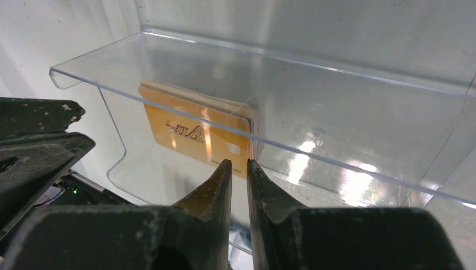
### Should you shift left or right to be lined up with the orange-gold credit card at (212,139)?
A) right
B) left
B) left

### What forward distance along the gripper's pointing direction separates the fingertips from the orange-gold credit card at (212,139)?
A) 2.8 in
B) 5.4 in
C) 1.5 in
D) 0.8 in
D) 0.8 in

